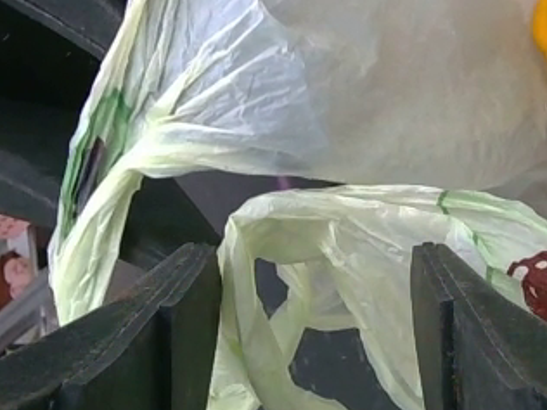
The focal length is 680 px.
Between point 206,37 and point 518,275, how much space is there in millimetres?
89

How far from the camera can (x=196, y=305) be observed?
0.12 meters

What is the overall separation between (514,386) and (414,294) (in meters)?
0.08

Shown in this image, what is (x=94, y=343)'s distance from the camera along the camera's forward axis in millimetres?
92

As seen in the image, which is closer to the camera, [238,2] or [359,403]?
[238,2]

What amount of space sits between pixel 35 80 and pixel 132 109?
0.06 m

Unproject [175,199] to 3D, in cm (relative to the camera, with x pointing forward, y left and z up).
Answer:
(18.5, 2.6, 0.2)

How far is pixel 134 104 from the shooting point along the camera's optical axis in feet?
0.48

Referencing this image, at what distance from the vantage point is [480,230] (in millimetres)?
155

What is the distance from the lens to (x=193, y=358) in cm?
12.3

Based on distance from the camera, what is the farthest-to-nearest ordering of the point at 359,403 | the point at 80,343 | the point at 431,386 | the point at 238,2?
the point at 359,403, the point at 238,2, the point at 431,386, the point at 80,343

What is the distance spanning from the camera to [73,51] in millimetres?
191

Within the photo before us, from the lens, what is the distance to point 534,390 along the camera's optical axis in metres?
0.07

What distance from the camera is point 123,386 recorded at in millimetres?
87

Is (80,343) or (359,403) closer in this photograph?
(80,343)

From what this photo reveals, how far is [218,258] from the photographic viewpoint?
0.16m

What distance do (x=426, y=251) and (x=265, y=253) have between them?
48 millimetres

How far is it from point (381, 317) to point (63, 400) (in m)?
0.11

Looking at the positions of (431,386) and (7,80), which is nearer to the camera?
(431,386)

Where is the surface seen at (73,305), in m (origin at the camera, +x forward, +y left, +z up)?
(0.156, 0.044, -0.022)

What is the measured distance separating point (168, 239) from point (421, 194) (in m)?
0.06

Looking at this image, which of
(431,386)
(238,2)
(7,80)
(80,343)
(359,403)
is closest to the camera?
(80,343)

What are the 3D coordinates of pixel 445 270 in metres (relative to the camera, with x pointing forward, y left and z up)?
(0.119, -0.031, -0.012)
